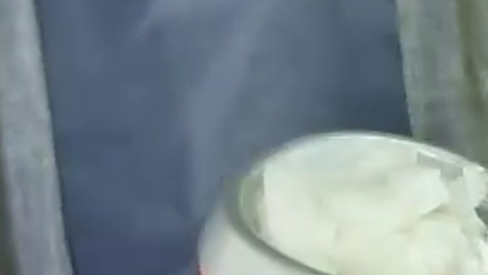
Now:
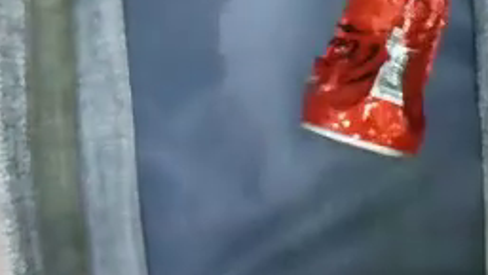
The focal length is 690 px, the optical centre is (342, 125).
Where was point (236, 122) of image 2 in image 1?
[157, 135]
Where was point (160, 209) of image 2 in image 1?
[86, 229]
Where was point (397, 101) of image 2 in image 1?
moved
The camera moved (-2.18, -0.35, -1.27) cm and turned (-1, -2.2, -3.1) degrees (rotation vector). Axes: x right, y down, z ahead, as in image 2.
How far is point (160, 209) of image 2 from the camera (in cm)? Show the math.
Match in image 1: (86, 229)
Lens distortion: too large to triangulate
Depth by eye ≈ 31.2 cm
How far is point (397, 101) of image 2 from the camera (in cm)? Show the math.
Match in image 1: it moved, so can't triangulate
Depth by eye ≈ 26.6 cm
